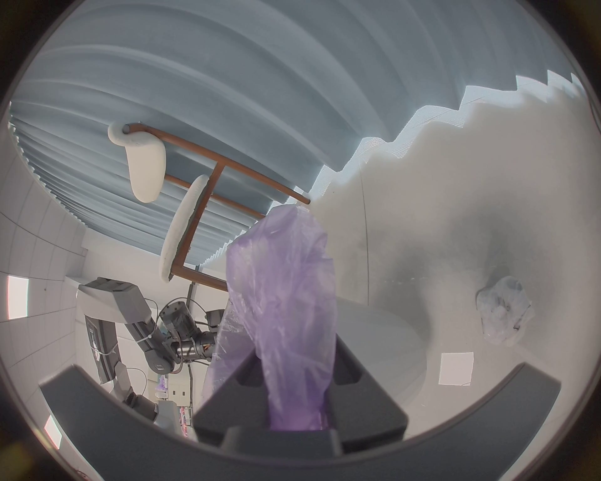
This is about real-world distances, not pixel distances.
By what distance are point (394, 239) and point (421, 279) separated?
115 mm

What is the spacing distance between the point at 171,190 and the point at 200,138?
1.503 feet

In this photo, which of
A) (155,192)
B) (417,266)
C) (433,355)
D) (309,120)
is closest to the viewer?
(433,355)

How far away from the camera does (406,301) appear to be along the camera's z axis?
0.295 m

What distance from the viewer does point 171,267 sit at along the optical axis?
349 mm

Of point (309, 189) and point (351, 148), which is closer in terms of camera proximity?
point (351, 148)

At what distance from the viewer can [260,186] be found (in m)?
0.746

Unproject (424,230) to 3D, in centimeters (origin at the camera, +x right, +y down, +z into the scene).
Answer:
(27.7, -2.3, 31.1)

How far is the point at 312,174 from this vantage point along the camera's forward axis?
636 mm

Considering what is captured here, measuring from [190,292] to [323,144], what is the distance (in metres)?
3.747

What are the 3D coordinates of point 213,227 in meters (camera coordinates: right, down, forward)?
(-0.662, -0.106, 1.151)

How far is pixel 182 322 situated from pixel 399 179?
0.621m

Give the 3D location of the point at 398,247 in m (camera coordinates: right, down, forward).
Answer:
(0.231, 0.016, 0.351)

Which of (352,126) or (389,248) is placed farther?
(352,126)

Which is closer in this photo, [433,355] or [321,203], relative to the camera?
[433,355]

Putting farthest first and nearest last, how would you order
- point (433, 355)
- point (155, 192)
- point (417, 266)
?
point (155, 192) → point (417, 266) → point (433, 355)

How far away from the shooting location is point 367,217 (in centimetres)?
44.0

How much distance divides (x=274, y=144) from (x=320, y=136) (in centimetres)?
16.7

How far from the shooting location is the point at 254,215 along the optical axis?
902 mm

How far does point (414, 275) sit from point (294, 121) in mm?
512

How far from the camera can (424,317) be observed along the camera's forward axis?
0.255 metres

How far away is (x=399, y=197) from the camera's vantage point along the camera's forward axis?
0.376 meters

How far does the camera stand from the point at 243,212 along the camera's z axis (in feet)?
2.872
